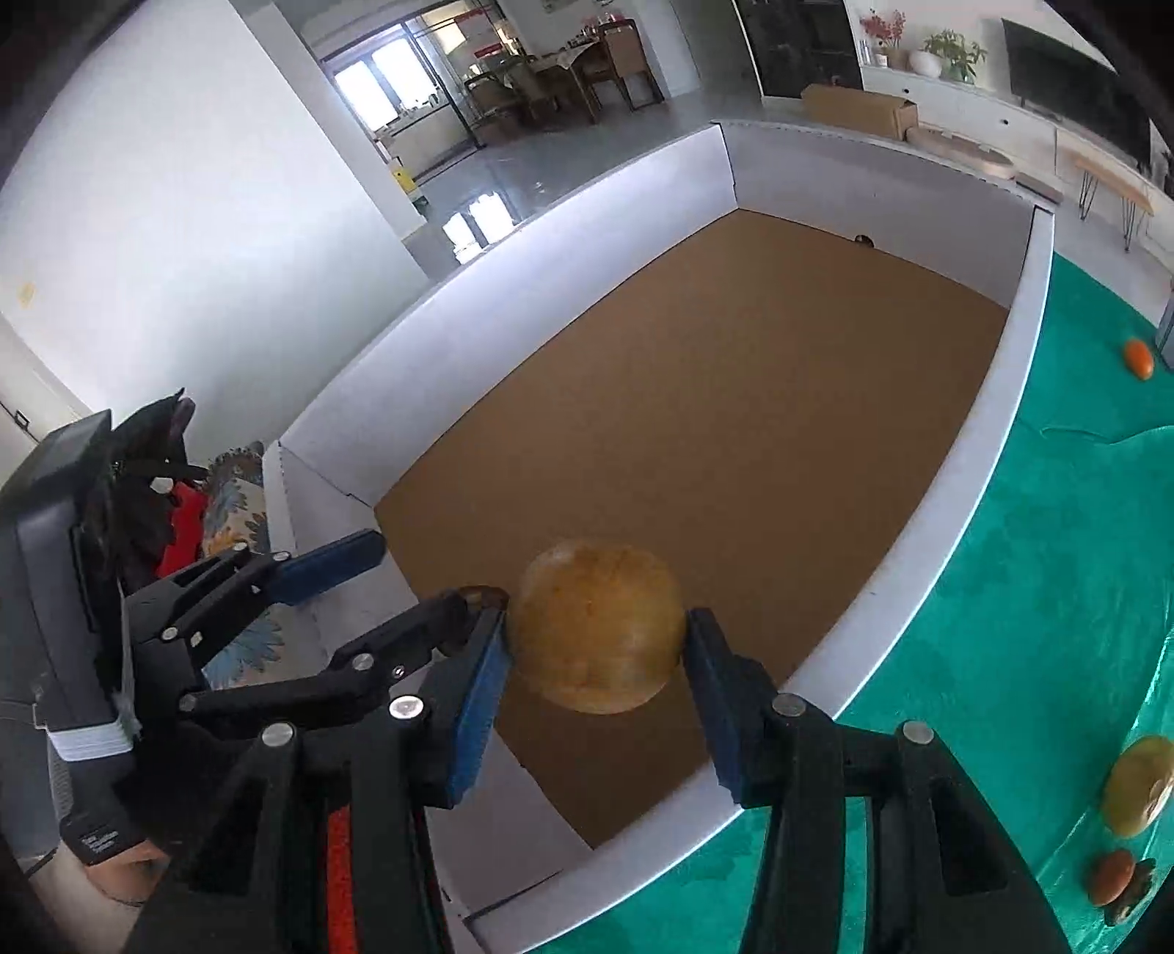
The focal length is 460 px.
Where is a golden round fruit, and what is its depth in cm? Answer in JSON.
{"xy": [596, 635], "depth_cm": 9.5}
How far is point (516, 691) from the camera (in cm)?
19.4
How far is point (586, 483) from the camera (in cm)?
23.8
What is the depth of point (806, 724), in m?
0.07
